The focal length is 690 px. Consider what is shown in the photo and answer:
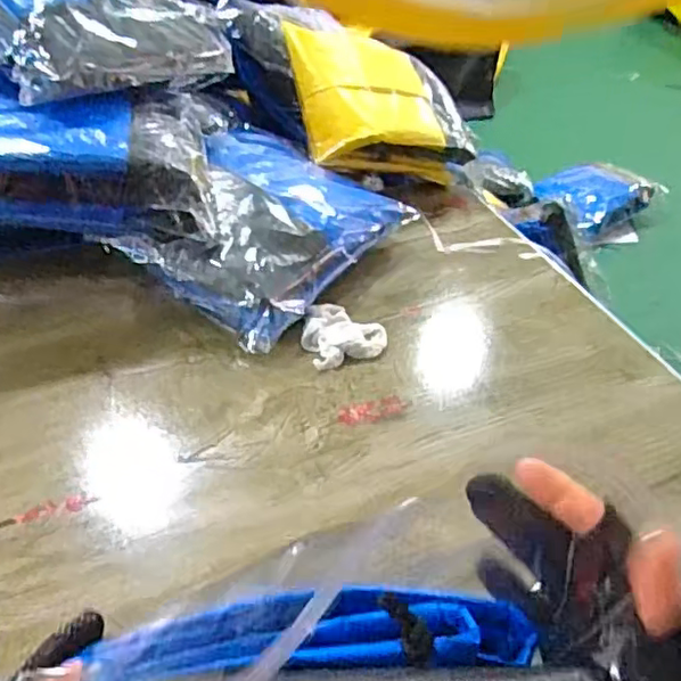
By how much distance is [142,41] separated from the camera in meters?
0.760

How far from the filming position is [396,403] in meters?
0.686

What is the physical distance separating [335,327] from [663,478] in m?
0.359

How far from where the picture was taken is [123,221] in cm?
74.3

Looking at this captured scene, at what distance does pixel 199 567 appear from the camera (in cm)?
54.3

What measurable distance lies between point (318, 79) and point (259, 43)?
14.9 centimetres

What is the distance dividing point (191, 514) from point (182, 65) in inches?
20.54

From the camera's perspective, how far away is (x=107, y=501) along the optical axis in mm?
581

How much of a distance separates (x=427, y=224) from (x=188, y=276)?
1.168ft

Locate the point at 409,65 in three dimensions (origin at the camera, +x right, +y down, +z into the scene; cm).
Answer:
(10.3, -41.2, 102.8)

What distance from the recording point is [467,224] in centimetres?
94.8

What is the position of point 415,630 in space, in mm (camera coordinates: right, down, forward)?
(31, 119, 282)

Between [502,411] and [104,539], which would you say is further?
[502,411]

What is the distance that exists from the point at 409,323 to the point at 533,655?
0.487m

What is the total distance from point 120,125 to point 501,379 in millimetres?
479

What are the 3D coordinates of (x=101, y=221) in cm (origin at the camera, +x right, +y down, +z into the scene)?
(-25.6, -12.8, 73.8)

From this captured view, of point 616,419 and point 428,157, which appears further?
point 428,157

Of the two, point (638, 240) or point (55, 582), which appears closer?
point (55, 582)

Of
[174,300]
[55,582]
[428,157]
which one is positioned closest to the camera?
[55,582]

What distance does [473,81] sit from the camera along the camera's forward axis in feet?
7.559

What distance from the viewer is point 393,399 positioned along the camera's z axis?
0.691 metres

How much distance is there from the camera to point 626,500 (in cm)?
64.1

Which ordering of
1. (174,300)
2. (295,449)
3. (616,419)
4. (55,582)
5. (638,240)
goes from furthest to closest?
(638,240)
(174,300)
(616,419)
(295,449)
(55,582)
